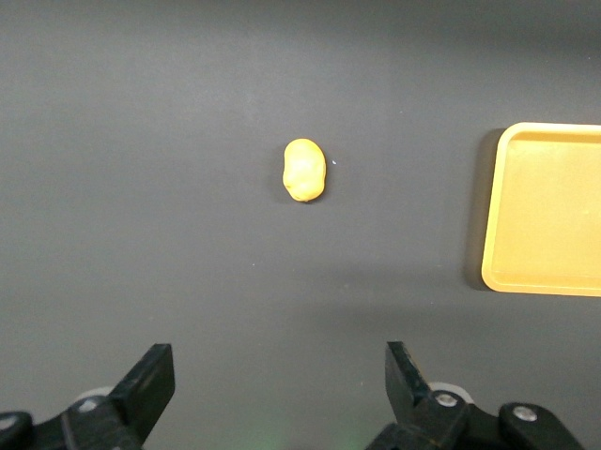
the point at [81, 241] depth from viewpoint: 62.2 cm
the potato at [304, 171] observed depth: 53.5 cm
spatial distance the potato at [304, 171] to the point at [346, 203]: 10.2 cm
